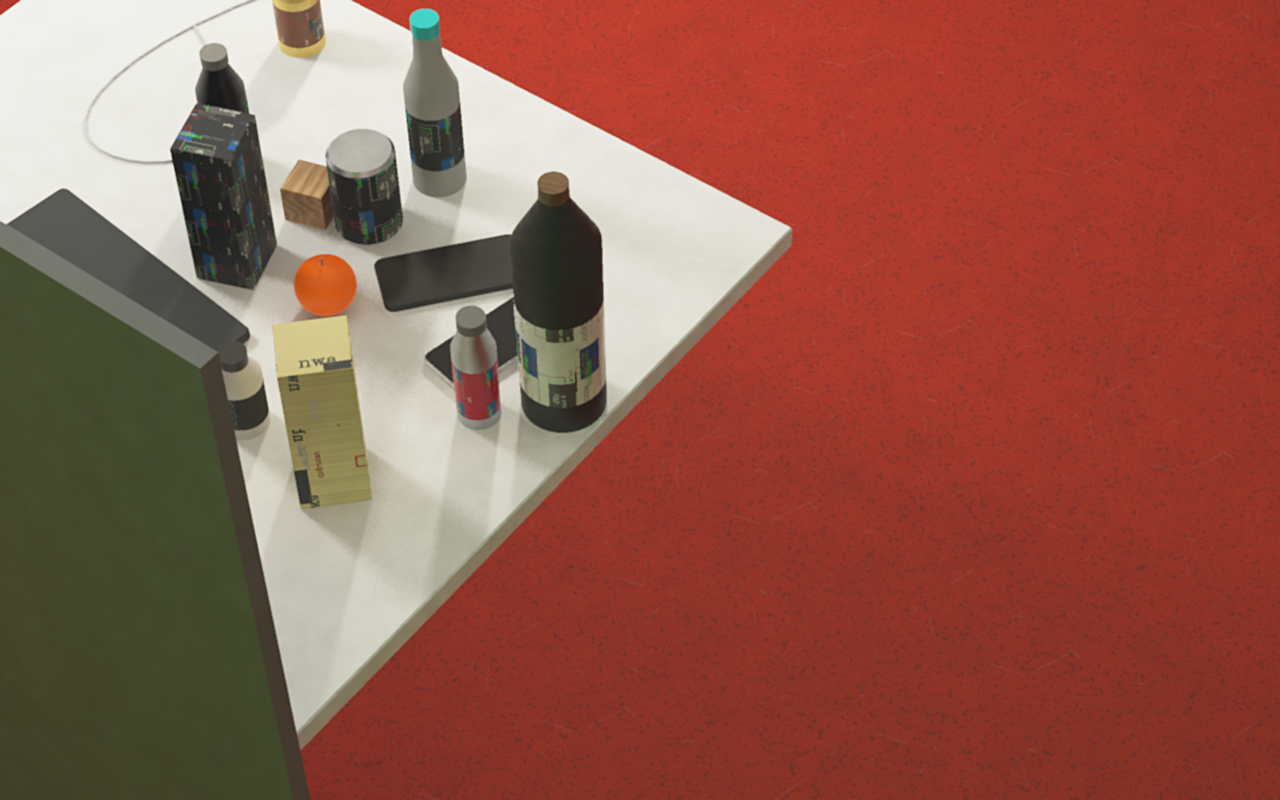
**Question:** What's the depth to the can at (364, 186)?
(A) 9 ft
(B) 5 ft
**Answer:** (A)

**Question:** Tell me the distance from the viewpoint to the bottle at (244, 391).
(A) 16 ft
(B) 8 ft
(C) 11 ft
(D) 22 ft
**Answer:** (B)

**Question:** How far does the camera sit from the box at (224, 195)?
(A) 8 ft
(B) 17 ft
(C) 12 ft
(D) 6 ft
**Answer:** (A)

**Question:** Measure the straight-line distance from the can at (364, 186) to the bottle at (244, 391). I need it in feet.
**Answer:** 1 ft.

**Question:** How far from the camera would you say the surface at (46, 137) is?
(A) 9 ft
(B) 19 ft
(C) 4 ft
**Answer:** (A)

